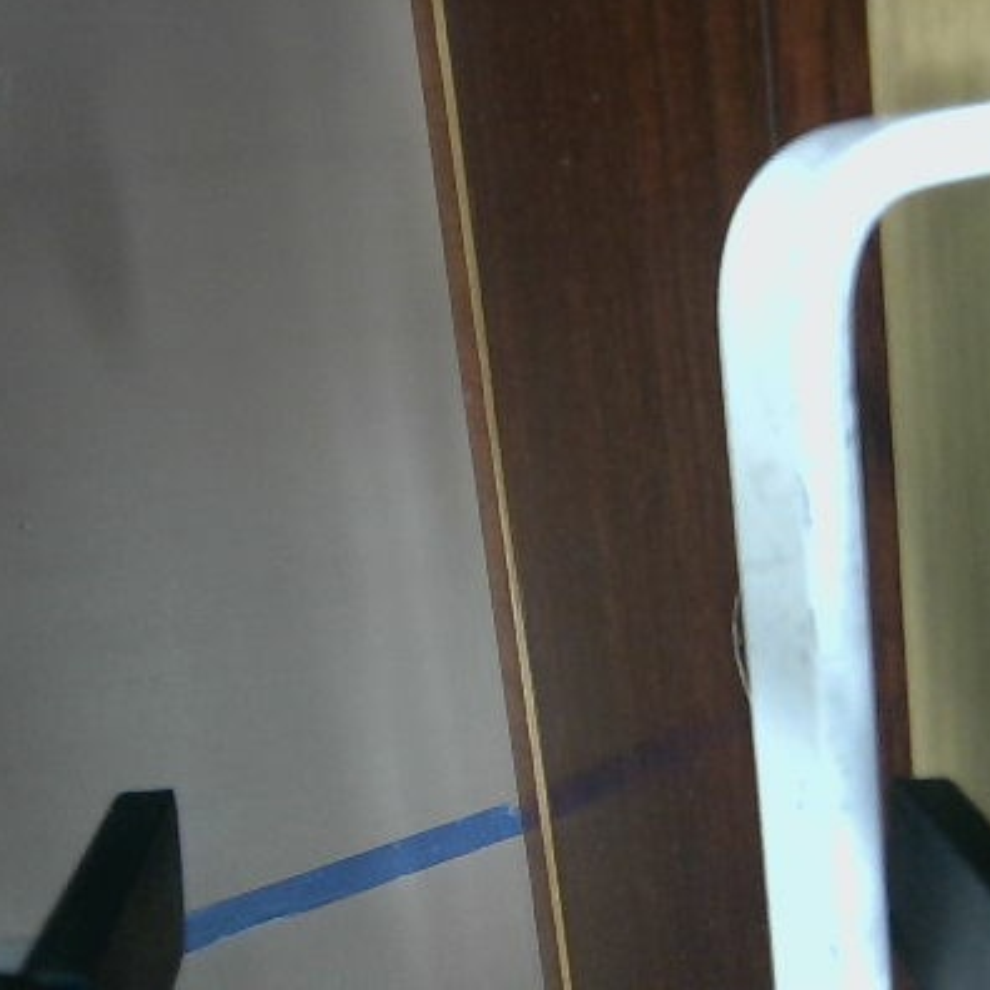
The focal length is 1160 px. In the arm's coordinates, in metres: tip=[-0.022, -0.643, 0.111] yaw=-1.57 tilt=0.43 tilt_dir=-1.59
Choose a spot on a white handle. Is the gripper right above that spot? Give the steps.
White handle: at (798, 537)
Going straight down, the gripper lands at: (278, 592)
Error right in the picture ≈ 0.011 m
Error up in the picture ≈ 0.045 m
Picture right, in the arm's axes = (cos(yaw), sin(yaw)) = (cos(-1.57), sin(-1.57)) = (0.001, -1.000)
Picture up, in the arm's axes = (-sin(yaw), cos(yaw)) = (1.000, 0.001)
Move = error right × picture right + error up × picture up = 0.011 × (0.001, -1.000) + 0.045 × (1.000, 0.001) = (0.045, -0.011) m
Target = tip + move = (-0.022, -0.643) + (0.045, -0.011) = (0.023, -0.654) m
Distance to move = √(0.045² + (-0.011)²) = 0.046 m
Lined up (within 0.02 m)? 0.046 ≥ 0.02, so no
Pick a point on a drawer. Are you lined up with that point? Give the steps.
Drawer: at (630, 414)
Going straight down, the gripper lands at: (278, 592)
Error right in the picture ≈ 0.047 m
Error up in the picture ≈ 0.045 m
Picture right, in the arm's axes = (cos(yaw), sin(yaw)) = (cos(-1.57), sin(-1.57)) = (0.001, -1.000)
Picture up, in the arm's axes = (-sin(yaw), cos(yaw)) = (1.000, 0.001)
Move = error right × picture right + error up × picture up = 0.047 × (0.001, -1.000) + 0.045 × (1.000, 0.001) = (0.045, -0.047) m
Target = tip + move = (-0.022, -0.643) + (0.045, -0.047) = (0.023, -0.690) m
Distance to move = √(0.045² + (-0.047)²) = 0.065 m
Lined up (within 0.02 m)? 0.065 ≥ 0.02, so no
